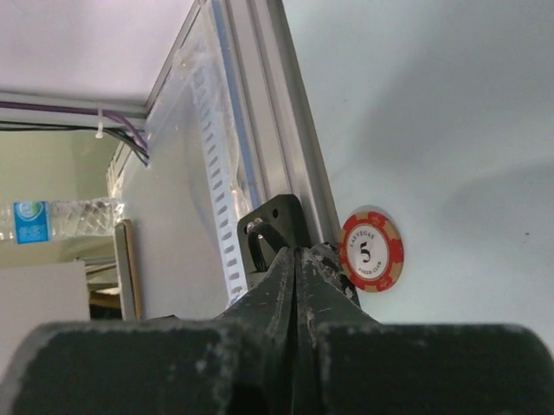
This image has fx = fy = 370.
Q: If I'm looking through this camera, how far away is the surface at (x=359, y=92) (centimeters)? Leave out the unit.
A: 18.3
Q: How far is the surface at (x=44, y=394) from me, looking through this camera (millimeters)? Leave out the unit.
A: 31
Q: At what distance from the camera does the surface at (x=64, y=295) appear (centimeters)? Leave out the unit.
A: 188.1
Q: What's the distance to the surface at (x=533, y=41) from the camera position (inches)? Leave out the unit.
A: 4.6
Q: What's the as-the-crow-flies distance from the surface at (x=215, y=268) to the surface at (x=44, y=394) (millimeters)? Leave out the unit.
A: 301
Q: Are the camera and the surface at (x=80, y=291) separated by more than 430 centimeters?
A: no
